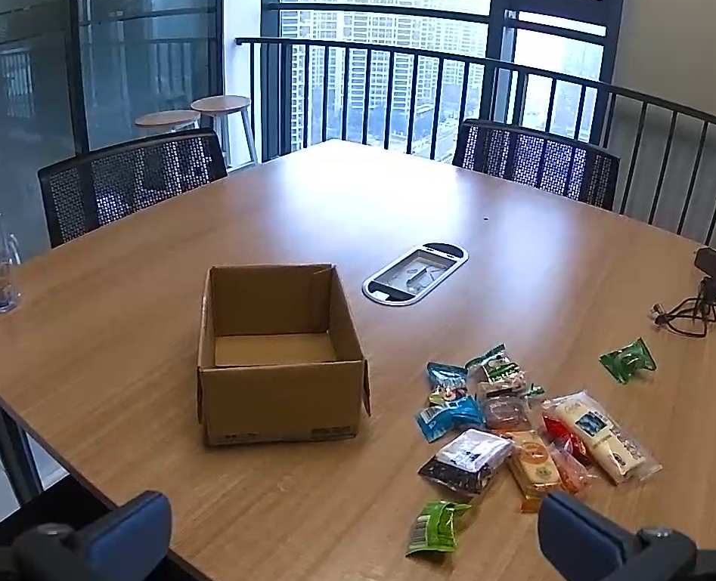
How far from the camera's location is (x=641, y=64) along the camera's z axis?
175.1 cm

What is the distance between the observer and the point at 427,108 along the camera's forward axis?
2250mm

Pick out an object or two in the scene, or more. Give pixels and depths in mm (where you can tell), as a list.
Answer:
- oval cable port [416, 273]
- wooden table [514, 251]: 978 mm
- green packet [438, 526]: 429 mm

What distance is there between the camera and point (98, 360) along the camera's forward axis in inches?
25.28

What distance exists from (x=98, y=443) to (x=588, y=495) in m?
0.50

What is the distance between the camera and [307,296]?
2.221 ft

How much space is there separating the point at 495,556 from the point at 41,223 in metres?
2.33

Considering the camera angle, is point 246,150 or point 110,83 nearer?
point 110,83

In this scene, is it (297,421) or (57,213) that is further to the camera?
(57,213)

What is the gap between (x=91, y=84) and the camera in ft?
7.02

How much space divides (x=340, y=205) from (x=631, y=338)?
0.61 meters

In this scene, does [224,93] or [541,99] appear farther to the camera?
[224,93]

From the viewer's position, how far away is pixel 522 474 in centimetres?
49.5

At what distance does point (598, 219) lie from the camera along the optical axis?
1166 millimetres

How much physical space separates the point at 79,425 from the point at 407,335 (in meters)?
0.41

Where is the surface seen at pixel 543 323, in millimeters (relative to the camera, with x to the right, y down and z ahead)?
(263, 43, 767)

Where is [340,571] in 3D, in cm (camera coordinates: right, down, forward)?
(-1.4, 22.4, 41.2)

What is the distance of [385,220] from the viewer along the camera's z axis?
106.0 centimetres
